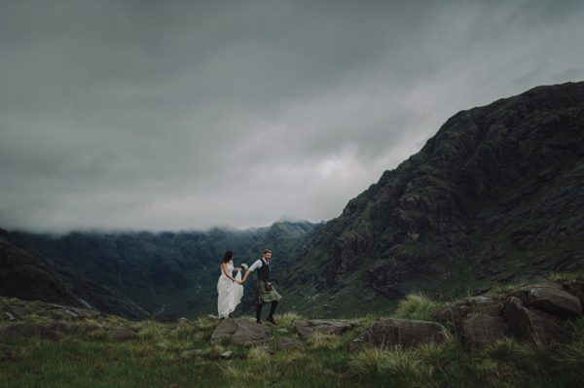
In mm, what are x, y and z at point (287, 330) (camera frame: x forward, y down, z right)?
(14883, 7802, -251)

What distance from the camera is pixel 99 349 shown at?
10523 mm

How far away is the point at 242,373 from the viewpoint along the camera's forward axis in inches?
286

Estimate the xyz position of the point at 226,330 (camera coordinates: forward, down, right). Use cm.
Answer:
(1295, 679, -327)

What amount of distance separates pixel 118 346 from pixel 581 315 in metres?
16.1

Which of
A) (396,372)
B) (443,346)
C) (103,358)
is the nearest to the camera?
(396,372)

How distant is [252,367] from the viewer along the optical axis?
8.08 metres

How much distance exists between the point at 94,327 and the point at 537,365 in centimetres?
1858

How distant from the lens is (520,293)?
8305mm

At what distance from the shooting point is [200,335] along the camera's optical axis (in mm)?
13211

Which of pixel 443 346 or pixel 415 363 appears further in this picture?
pixel 443 346

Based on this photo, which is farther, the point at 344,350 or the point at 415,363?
the point at 344,350

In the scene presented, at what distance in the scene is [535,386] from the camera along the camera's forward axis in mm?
4785

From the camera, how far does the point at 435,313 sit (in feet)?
35.2

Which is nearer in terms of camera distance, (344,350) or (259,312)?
(344,350)

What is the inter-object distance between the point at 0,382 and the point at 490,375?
1126 centimetres

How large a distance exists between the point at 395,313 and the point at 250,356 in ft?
29.6

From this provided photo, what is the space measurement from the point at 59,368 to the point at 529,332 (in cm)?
1301

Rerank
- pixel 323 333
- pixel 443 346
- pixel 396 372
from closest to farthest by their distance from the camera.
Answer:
pixel 396 372 < pixel 443 346 < pixel 323 333

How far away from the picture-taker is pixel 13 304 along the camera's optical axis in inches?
979

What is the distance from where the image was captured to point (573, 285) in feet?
25.6

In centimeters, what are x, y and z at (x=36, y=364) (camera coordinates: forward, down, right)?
(798, 523, -784)

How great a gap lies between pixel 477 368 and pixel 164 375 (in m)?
8.42
